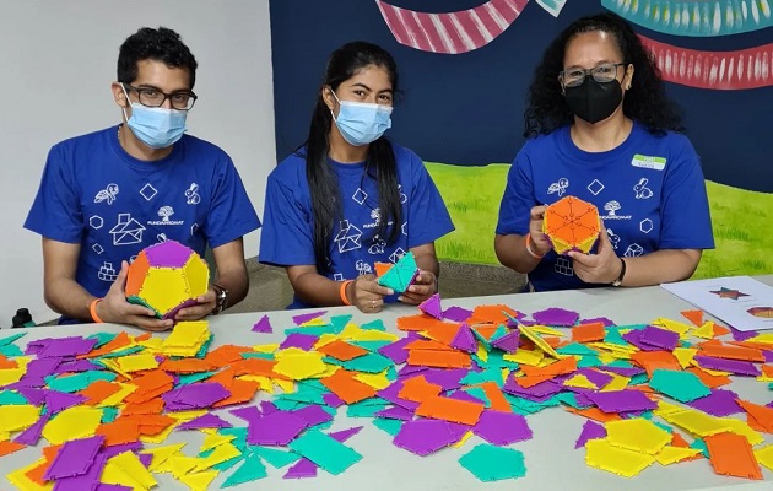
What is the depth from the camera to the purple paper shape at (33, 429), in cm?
112.7
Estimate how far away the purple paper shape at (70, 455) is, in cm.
104.0
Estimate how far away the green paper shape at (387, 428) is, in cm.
114.6
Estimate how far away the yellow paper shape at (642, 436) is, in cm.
109.0
